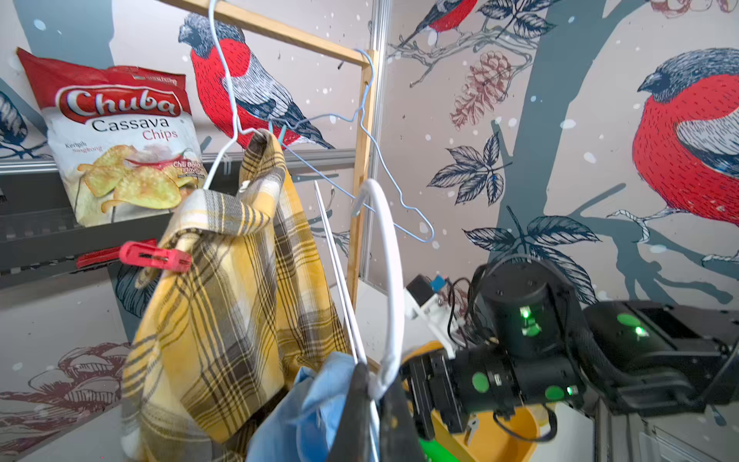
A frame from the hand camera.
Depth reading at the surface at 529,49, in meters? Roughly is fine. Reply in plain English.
Relative to the camera, the surface at 529,49 sits at a depth of 0.54 m.
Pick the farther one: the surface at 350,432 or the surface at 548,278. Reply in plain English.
When the surface at 350,432 and the surface at 548,278 are compared by camera distance, the farther is the surface at 548,278.
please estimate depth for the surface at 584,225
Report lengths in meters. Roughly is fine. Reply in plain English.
The surface at 584,225 appears at a camera distance of 0.55 m.
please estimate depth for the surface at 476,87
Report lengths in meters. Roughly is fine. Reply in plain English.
Measured from the camera, the surface at 476,87 is 0.62 m away.
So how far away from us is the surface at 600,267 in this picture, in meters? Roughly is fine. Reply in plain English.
From where the picture was taken, the surface at 600,267 is about 0.55 m away.
